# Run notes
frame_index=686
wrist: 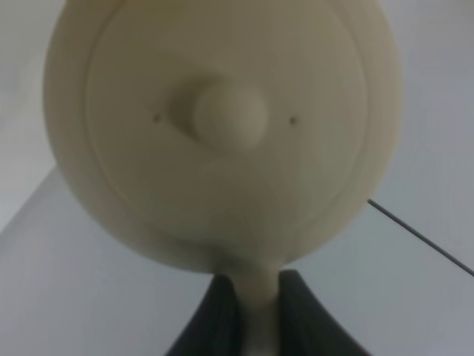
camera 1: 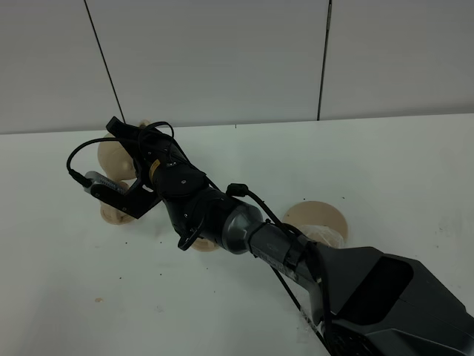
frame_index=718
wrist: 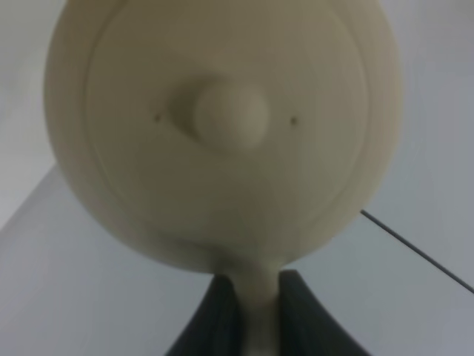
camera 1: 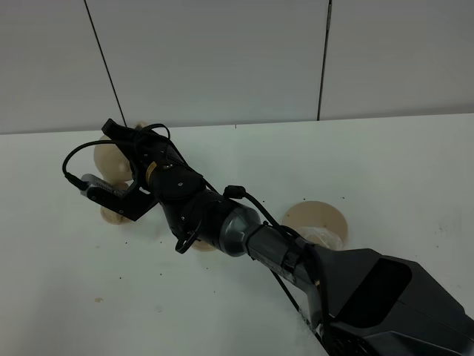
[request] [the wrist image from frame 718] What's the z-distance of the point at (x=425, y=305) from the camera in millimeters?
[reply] Close to 284 mm.
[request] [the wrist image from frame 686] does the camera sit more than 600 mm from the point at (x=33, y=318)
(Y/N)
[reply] N
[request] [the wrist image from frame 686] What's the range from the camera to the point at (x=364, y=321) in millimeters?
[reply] Maybe 293 mm.
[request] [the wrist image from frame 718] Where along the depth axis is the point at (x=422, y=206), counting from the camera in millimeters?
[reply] Around 281 mm.
